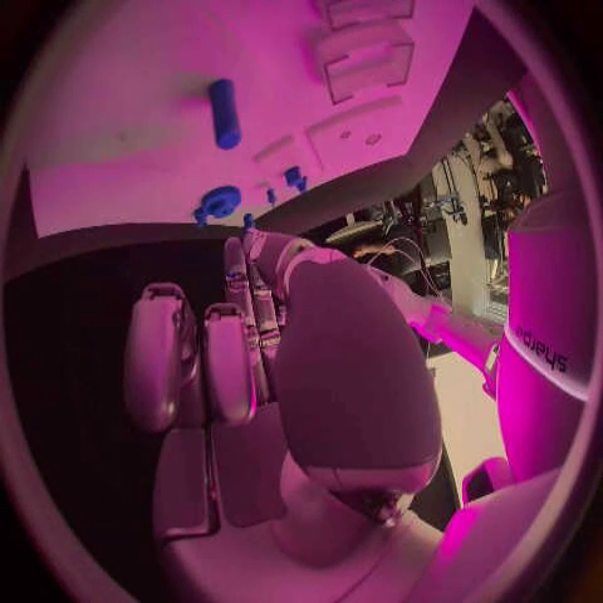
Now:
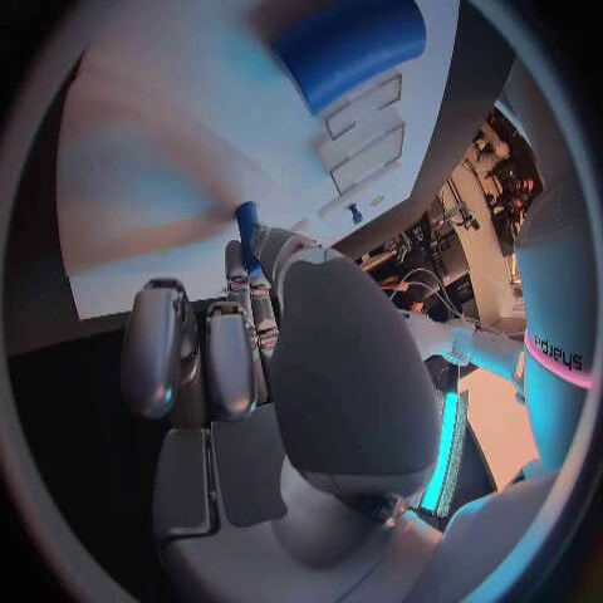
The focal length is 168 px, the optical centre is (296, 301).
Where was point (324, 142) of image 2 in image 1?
[322, 35]
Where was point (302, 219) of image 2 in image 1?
[287, 134]
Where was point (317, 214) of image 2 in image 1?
[305, 132]
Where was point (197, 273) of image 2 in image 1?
[164, 181]
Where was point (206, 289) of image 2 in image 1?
[175, 208]
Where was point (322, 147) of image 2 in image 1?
[319, 41]
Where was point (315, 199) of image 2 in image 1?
[305, 111]
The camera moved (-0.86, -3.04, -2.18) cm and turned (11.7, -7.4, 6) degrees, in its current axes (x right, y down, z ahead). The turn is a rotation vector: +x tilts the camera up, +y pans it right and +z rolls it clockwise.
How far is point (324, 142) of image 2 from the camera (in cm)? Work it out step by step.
Match in image 1: (322, 35)
Lens distortion: too large to triangulate
Estimated depth ≈ 10.3 cm
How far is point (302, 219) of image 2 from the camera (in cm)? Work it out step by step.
Match in image 1: (287, 134)
Lens distortion: too large to triangulate
Estimated depth ≈ 19.5 cm
